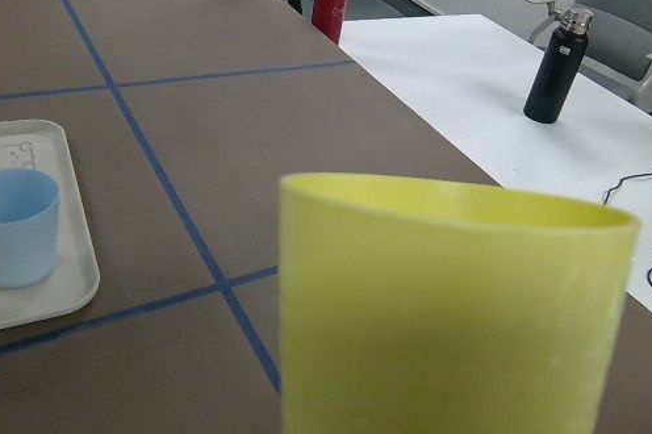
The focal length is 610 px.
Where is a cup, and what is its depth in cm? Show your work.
Location: (7, 207)
Edge pixels: (6, 170), (6, 287)
Apparent size = 287 - 170 = 117 px
True size ≈ 10.0 cm
Distance = focal length × true size / apparent size = 610 × 10.0 / 117 = 52.1 cm
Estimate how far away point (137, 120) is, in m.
0.779
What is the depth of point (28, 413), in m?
0.439
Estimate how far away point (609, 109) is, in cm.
134.3
